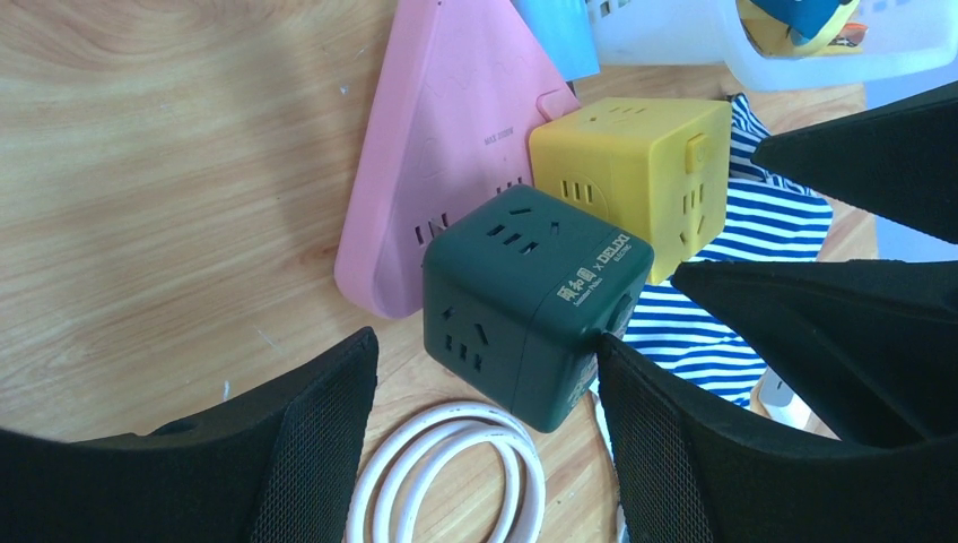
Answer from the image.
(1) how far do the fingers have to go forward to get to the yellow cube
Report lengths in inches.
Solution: 2.4
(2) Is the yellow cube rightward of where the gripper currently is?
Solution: Yep.
